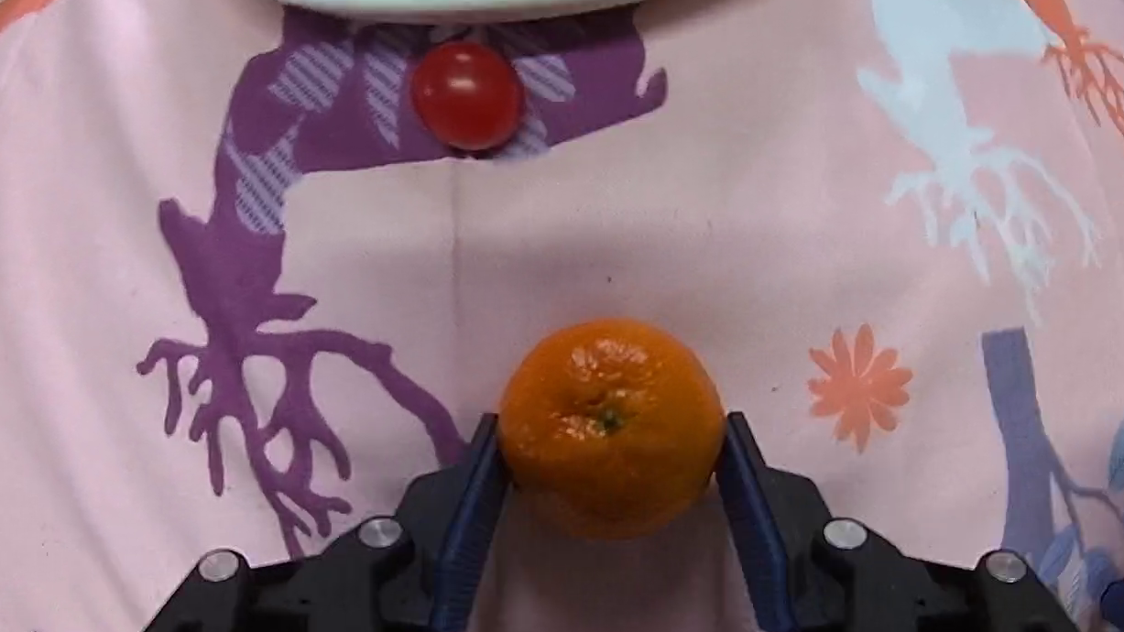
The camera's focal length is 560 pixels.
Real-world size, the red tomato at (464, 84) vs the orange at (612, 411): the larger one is the orange.
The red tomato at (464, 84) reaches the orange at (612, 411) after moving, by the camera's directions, 36 millimetres right, 73 millimetres down and 31 millimetres back.
